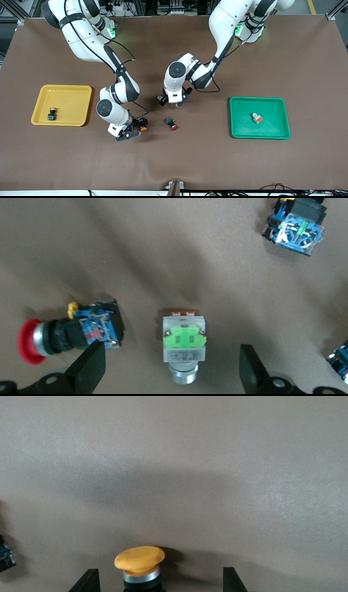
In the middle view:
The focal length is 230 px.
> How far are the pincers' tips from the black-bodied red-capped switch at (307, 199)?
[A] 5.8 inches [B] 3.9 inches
A
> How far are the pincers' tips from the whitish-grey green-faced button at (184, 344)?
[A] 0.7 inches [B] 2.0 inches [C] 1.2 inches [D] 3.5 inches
C
